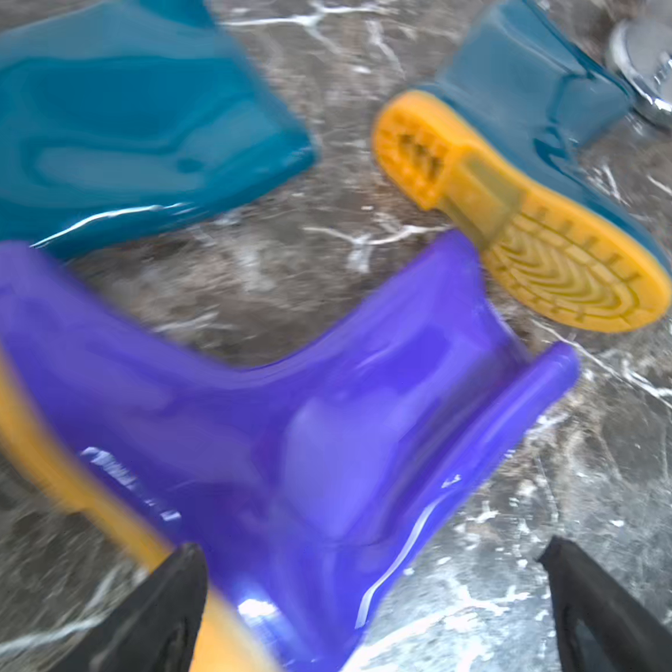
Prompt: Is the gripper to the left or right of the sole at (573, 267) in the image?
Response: left

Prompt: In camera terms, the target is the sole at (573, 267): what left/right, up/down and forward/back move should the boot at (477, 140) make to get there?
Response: right: 64 millimeters, down: 86 millimeters and back: 8 millimeters

